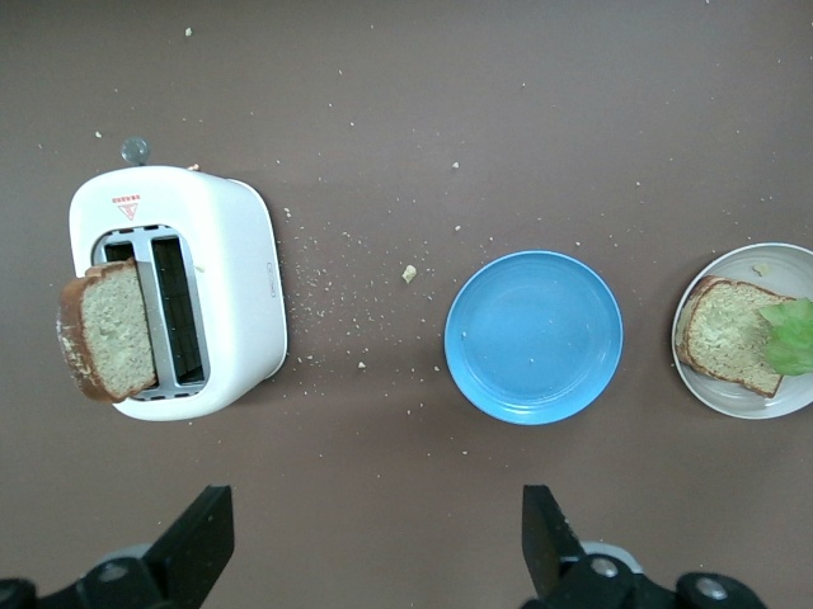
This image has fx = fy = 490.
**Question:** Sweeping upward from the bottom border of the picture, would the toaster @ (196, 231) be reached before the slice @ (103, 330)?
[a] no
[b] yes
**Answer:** [a] no

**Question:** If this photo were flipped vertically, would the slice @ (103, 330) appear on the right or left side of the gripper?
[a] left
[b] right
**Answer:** [a] left

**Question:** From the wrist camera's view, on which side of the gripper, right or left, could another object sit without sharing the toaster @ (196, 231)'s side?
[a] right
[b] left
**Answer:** [a] right

